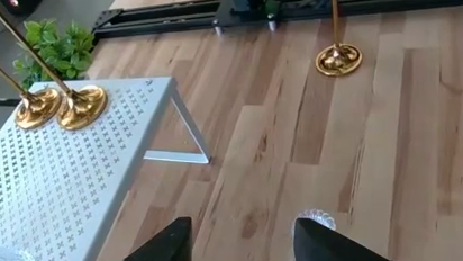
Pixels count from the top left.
the tall brass candle holder near (39, 106) left/right from fingers: left: 9 inches
forward gap from fingertips along the gripper's axis to the tall brass candle holder near (39, 106): 14 inches
